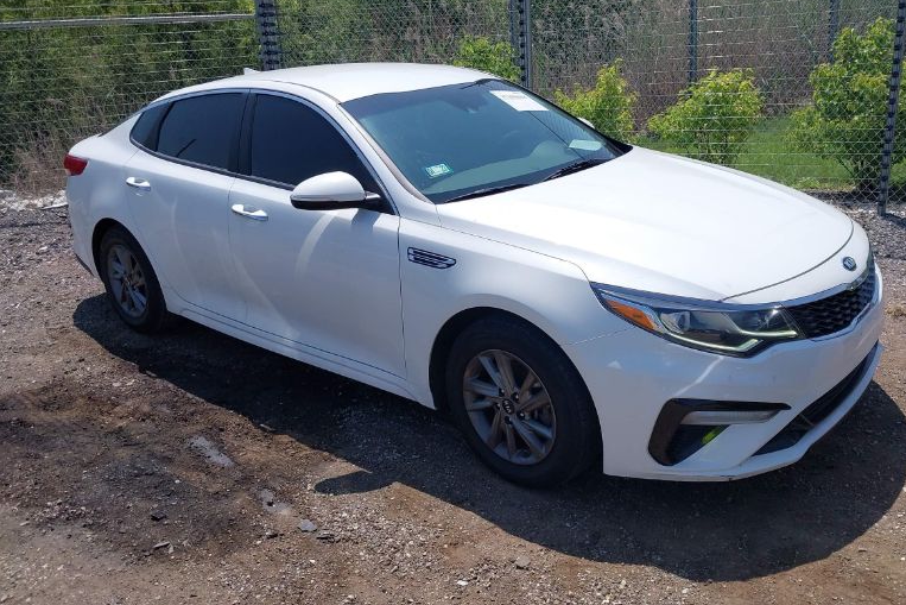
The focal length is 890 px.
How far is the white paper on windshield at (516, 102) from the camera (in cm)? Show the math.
Opposite edges: (490, 92), (548, 109)
Actual size: about 32.9 cm
Apparent size = sqrt((548 - 490)^2 + (109 - 92)^2) = 60 px
Depth = focal length * actual size / apparent size = 890 * 32.9 / 60 = 488.0 cm
